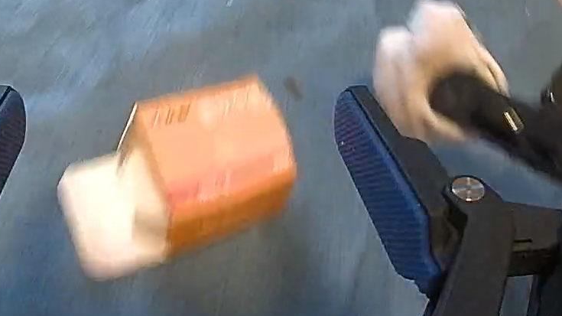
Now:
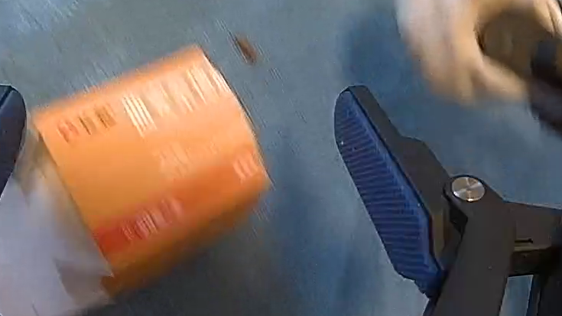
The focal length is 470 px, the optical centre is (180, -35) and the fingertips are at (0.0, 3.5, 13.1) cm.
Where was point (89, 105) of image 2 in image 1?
[172, 104]
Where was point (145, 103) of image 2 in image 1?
[212, 107]
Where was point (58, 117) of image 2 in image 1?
[151, 109]
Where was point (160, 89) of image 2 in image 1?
[224, 100]
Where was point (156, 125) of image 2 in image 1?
[218, 123]
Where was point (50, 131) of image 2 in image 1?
[144, 117]
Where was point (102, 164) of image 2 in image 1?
[176, 143]
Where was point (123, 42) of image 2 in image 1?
[201, 70]
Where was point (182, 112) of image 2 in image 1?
[238, 117]
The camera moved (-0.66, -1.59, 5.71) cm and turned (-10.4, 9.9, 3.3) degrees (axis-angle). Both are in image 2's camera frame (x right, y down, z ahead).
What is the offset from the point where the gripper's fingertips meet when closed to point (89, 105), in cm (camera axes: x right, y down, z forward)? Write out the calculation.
Same point in image 1: (172, 104)
Lens distortion: small
With the camera's turn undone = (172, 104) rotated by (10.4, -9.9, -3.3) degrees = (97, 19)
Shift in y = 19 - 105 = -86 px
Pixels from centre = 19 - (-35) = 54 px
Depth = (focal length · move down - pixels from centre · move ahead) / shift = (470 · (-1.59) - 54 · 5.71) / (-86) = (-747.3 - 308.34) / (-86) = -1055.64 / (-86) = 12.3 cm
Right of the camera ≈ -2.5 cm
Down from the camera ≈ 3.9 cm
From the fingertips = (right, down, depth) - fingertips = (-2.5, 3.9, 12.3) - (0.0, 3.5, 13.1) = (-2.5, 0.4, -0.8) cm
Between the fingers? maybe
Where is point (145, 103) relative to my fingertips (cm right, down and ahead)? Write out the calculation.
Same point in image 1: (212, 107)
Lens distortion: small
With the camera's turn undone = (212, 107) rotated by (10.4, -9.9, -3.3) degrees = (136, 18)
Shift in y = 18 - 103 = -85 px
Pixels from centre = 18 - (-35) = 53 px
Depth = (focal length · move down - pixels from centre · move ahead) / shift = (470 · (-1.59) - 53 · 5.71) / (-85) = (-747.3 - 302.63) / (-85) = -1049.93 / (-85) = 12.4 cm
Right of the camera ≈ -1.0 cm
Down from the camera ≈ 3.8 cm
From the fingertips = (right, down, depth) - fingertips = (-1.0, 3.8, 12.4) - (0.0, 3.5, 13.1) = (-1.0, 0.3, -0.7) cm
Between the fingers? yes
